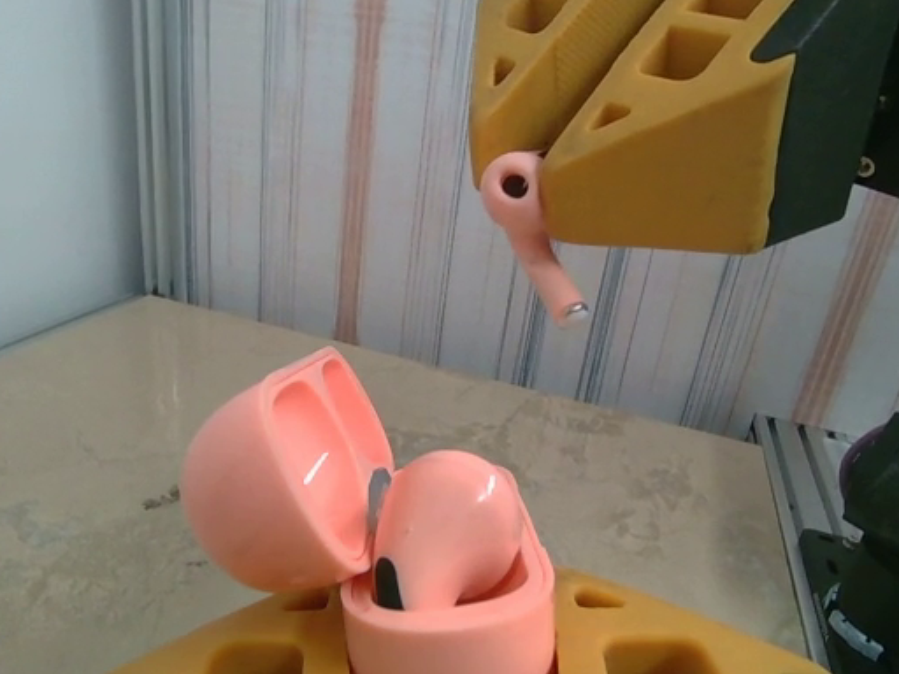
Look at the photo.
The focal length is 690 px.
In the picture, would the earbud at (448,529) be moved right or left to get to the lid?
Left.
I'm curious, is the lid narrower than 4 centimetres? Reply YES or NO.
YES.
